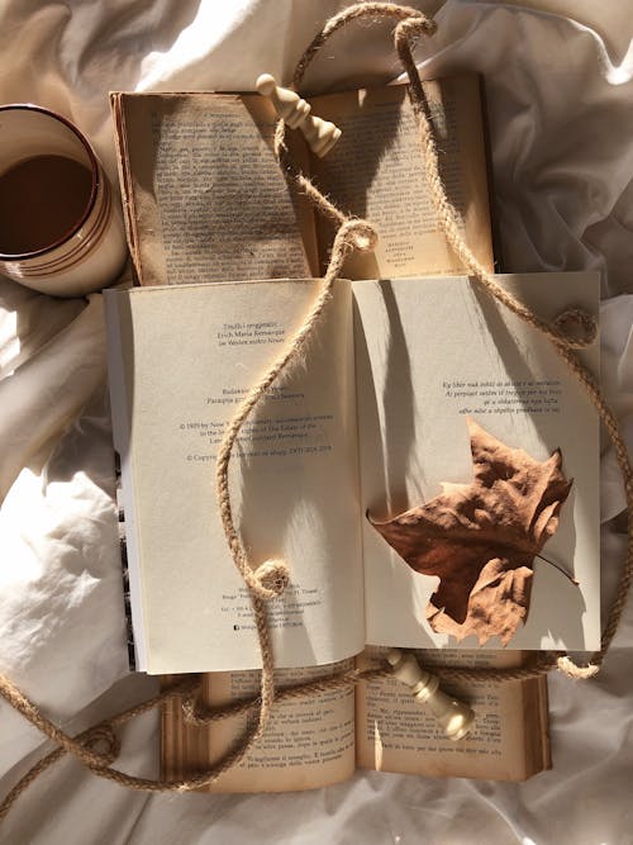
Along the viewing direction, how far away is the yellowed book page @ (x=266, y=470)?
=> Close to 656 millimeters.
Depth to the chess pawn @ (x=432, y=694), please.
=> Maybe 681 millimeters.
How far back from the lens is the brown autumn leaf @ (x=484, y=537)?
=> Depth: 657 millimeters.
Quick one: depth of pixel (x=86, y=637)?
=> It's roughly 686 millimeters from the lens.
From the viewpoint of this shot, is pixel (x=447, y=248) under 2000 millimeters away? (Y/N)
=> Y.
How far is pixel (x=481, y=100) from where the picture was taken?
=> It's about 683 millimeters away.
Looking at this photo, what's the depth of pixel (x=220, y=399)?
=> Looks like 656 millimeters.
